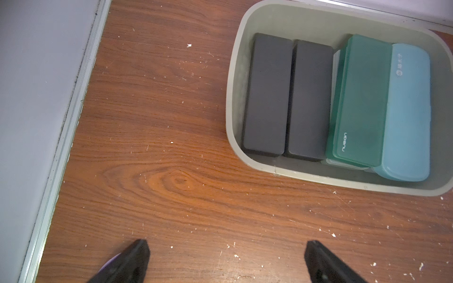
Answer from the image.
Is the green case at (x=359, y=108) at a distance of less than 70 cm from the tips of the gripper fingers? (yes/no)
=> Yes.
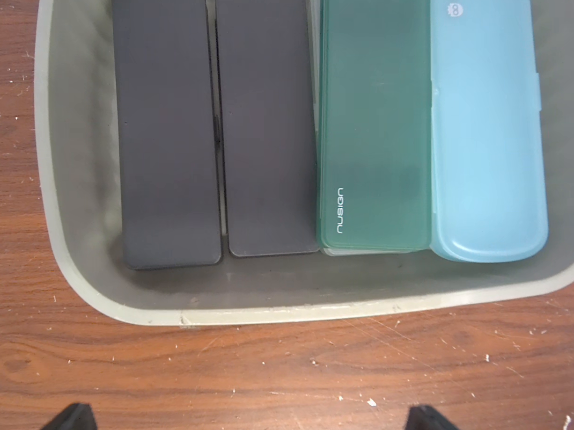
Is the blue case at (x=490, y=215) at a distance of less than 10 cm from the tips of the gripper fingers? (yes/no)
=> No.
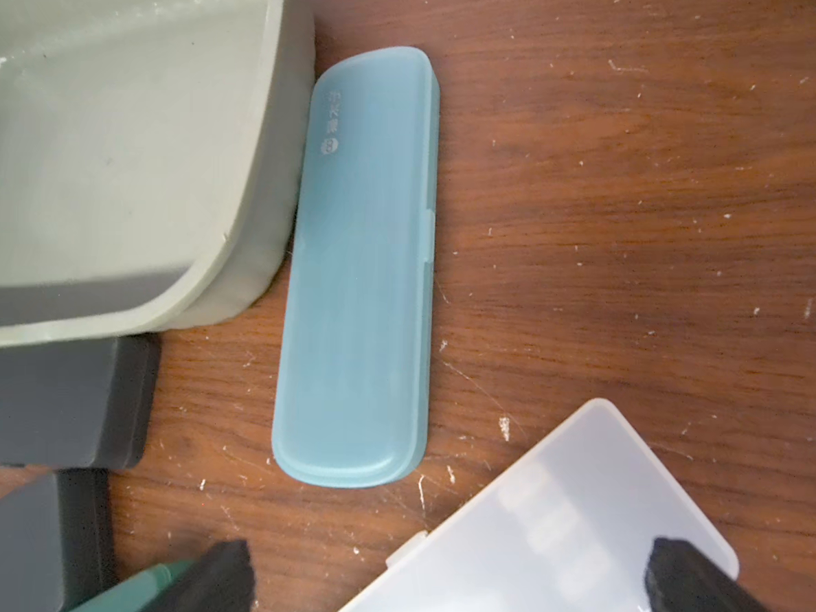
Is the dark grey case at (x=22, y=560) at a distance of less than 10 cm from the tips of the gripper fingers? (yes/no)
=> No.
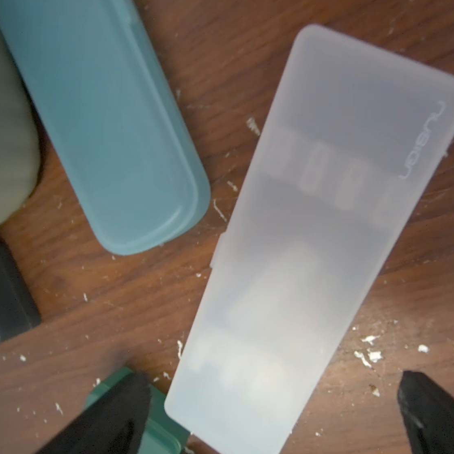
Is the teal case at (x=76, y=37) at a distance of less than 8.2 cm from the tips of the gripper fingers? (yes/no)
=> No.
